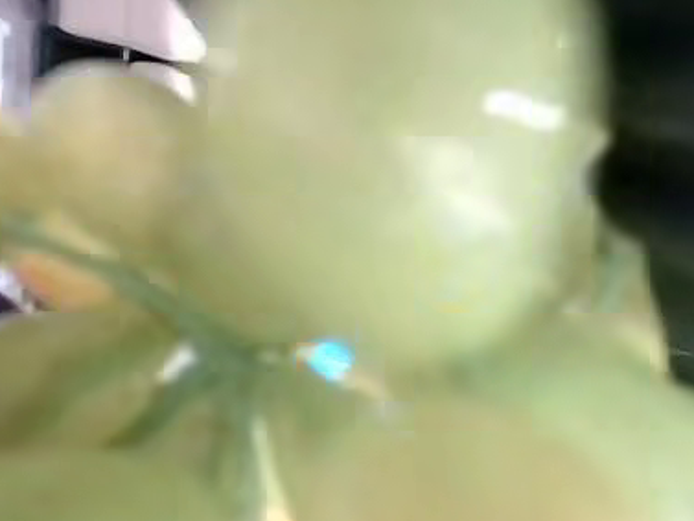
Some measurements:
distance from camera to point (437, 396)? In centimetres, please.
5.4
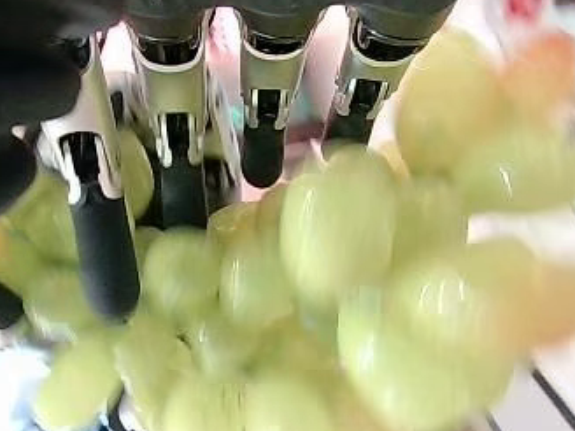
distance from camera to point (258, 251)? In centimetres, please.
13.6
